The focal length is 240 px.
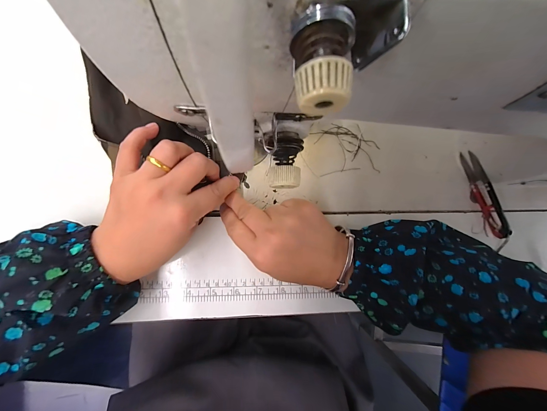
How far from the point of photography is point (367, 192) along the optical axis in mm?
284

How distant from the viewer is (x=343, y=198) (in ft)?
0.914

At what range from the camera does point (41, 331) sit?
18.3 centimetres

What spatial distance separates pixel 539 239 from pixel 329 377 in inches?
12.36

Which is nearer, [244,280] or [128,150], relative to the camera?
[128,150]

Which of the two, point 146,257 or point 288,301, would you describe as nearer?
point 146,257

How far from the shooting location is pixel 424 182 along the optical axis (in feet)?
0.931

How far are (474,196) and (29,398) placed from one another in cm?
97.3

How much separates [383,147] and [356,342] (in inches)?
15.43

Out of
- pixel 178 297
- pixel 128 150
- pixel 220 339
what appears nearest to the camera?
pixel 128 150

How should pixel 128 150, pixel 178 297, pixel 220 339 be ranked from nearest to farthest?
pixel 128 150 → pixel 178 297 → pixel 220 339

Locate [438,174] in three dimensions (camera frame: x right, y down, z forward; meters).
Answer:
(0.196, -0.037, 0.283)

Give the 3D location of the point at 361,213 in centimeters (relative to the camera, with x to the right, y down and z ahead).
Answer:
(10.4, 1.0, 28.1)

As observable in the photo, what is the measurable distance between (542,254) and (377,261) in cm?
24.5

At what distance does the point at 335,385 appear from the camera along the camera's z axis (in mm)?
254

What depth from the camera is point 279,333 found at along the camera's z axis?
0.422 metres

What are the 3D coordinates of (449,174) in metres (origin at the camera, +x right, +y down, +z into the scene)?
(0.209, -0.037, 0.284)

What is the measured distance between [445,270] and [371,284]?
0.069m

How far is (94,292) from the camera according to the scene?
0.194 metres

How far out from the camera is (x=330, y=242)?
22.1 centimetres

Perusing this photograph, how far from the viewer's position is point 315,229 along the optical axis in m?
0.215

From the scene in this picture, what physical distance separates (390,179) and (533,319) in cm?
17.1

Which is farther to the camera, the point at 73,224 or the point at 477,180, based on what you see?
the point at 477,180
